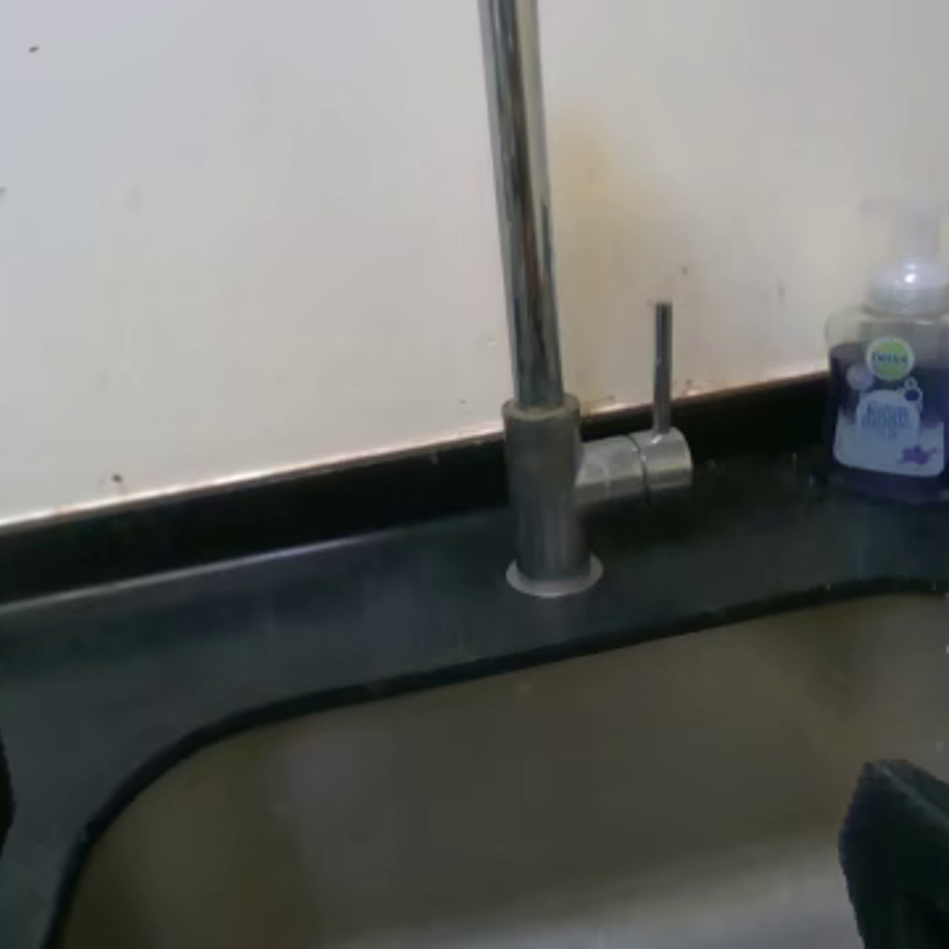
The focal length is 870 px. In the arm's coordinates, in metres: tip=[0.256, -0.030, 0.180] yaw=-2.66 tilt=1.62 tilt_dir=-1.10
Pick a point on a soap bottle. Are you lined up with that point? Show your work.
Soap bottle: at (902, 383)
Spot straight below the gripper: below the picture
Gap right in the picture ≈ 0.229 m
Gap up in the picture ≈ 0.368 m
Picture right, in the arm's axes = (cos(yaw), sin(yaw)) = (cos(-2.66), sin(-2.66)) = (-0.886, -0.463)
Picture up, in the arm's axes = (-sin(yaw), cos(yaw)) = (0.463, -0.886)
Move = gap right × picture right + gap up × picture up = 0.229 × (-0.886, -0.463) + 0.368 × (0.463, -0.886) = (-0.033, -0.432) m
Target = tip + move = (0.256, -0.030) + (-0.033, -0.432) = (0.223, -0.462) m
Length of the move = √((-0.033)² + (-0.432)²) = 0.433 m
Lined up (within 0.02 m)? 0.433 ≥ 0.02, so no
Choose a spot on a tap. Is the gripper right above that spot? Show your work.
Tap: at (528, 315)
Spot straight below the gripper: below the picture
Gap right in the picture ≈ 0.036 m
Gap up in the picture ≈ 0.319 m
Picture right, in the arm's axes = (cos(yaw), sin(yaw)) = (cos(-2.66), sin(-2.66)) = (-0.886, -0.463)
Picture up, in the arm's axes = (-sin(yaw), cos(yaw)) = (0.463, -0.886)
Move = gap right × picture right + gap up × picture up = 0.036 × (-0.886, -0.463) + 0.319 × (0.463, -0.886) = (0.116, -0.299) m
Target = tip + move = (0.256, -0.030) + (0.116, -0.299) = (0.372, -0.329) m
Length of the move = √(0.116² + (-0.299)²) = 0.321 m
Lined up (within 0.02 m)? 0.321 ≥ 0.02, so no
